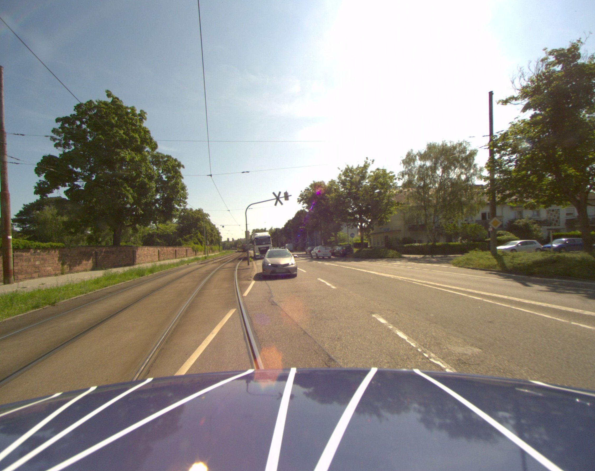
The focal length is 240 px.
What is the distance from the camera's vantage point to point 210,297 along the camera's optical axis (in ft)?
26.3

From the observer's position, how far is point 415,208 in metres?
28.4

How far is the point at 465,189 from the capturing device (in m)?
26.3

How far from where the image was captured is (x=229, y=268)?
760 inches

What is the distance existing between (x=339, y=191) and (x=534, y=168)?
18.7m

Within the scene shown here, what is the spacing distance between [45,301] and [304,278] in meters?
9.84

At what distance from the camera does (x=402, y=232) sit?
34769mm

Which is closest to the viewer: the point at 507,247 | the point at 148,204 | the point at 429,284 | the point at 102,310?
the point at 102,310

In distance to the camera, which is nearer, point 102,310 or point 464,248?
point 102,310

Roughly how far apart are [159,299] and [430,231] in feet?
118

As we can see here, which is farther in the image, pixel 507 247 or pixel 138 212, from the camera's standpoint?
pixel 507 247

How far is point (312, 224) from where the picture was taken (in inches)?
2000

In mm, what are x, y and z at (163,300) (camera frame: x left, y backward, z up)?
(4556, -7908, -2203)

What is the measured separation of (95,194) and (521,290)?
24.9 meters

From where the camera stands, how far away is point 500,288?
8.07m

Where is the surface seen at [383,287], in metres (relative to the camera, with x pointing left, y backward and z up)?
(-3.21, -8.94, -1.98)

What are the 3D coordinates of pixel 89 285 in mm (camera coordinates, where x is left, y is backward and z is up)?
(9501, -10660, -2301)

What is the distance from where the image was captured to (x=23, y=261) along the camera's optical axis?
42.8 ft

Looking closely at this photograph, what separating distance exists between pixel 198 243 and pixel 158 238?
19406 mm

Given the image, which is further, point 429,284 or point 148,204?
point 148,204

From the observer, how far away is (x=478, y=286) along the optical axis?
28.1ft

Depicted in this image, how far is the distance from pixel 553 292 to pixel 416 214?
968 inches

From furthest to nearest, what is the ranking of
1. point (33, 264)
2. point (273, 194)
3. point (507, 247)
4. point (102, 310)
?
1. point (507, 247)
2. point (273, 194)
3. point (33, 264)
4. point (102, 310)
